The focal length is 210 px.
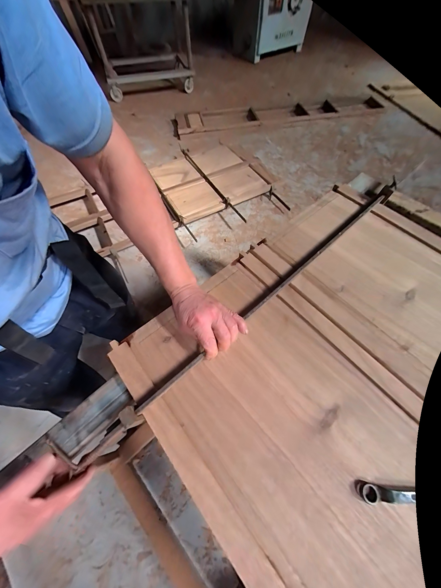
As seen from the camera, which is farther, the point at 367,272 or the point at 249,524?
the point at 367,272

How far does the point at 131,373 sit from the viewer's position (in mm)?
362

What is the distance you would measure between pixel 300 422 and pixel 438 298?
1.222 feet

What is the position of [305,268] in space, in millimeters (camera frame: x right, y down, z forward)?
(177, -53, 449)

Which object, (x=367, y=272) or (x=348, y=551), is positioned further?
(x=367, y=272)

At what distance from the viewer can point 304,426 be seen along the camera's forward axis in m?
0.33

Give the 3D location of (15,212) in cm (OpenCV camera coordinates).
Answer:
(-18.8, -7.5, 19.6)

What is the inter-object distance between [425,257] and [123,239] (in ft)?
4.98

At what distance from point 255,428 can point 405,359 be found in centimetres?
28.5

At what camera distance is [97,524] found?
809 millimetres

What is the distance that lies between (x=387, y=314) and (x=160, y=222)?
0.45m

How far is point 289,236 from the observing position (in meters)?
0.50

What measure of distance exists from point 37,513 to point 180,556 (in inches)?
26.50

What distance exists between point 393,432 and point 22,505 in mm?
489

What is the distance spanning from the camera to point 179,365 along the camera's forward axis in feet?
1.22

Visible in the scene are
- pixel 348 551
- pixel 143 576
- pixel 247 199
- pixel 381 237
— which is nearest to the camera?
pixel 348 551

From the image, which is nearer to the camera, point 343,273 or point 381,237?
point 343,273

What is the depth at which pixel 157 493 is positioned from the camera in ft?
2.77

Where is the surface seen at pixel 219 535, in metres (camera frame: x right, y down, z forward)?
(-0.001, 0.306, 0.272)

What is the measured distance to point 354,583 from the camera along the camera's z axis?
25.2cm

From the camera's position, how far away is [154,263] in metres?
0.35

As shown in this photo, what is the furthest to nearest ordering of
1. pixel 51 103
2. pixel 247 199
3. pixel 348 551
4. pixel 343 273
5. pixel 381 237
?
pixel 247 199
pixel 381 237
pixel 343 273
pixel 348 551
pixel 51 103

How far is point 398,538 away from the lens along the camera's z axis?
0.27 m
